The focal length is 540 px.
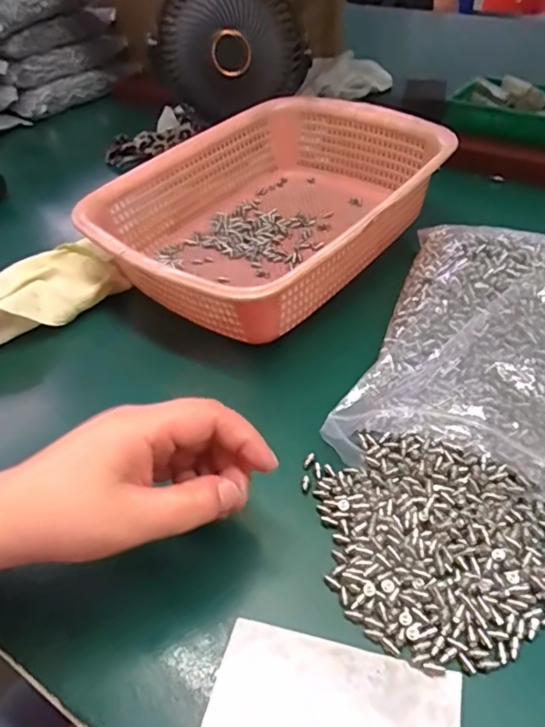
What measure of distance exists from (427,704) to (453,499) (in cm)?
10.8

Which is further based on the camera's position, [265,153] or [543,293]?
[265,153]

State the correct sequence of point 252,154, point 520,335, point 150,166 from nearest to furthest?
point 520,335 → point 150,166 → point 252,154

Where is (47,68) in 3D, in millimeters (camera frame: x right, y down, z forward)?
(-322, -421, 809)

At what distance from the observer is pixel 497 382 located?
13.73 inches

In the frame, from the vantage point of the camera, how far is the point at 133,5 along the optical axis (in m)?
0.844

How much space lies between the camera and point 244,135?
55.9cm

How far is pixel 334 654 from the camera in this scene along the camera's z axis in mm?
247

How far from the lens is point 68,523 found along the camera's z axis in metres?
0.227

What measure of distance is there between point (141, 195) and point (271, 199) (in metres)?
0.153

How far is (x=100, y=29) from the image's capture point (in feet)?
2.823

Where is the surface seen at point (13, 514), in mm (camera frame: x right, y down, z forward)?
(-110, 65, 228)

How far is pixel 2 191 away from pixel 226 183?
272mm

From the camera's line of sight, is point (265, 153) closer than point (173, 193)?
No

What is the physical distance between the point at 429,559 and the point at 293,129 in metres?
0.470

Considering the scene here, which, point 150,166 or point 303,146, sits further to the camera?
point 303,146

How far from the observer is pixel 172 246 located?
520mm

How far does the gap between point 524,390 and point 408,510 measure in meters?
0.116

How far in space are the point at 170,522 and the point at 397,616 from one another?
0.121 m

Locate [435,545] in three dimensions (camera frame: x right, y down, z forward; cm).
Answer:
(8.8, 9.9, 28.0)

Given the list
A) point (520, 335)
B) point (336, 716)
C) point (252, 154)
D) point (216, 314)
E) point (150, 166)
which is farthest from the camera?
point (252, 154)

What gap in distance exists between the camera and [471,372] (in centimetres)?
35.6

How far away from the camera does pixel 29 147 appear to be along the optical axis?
800 millimetres
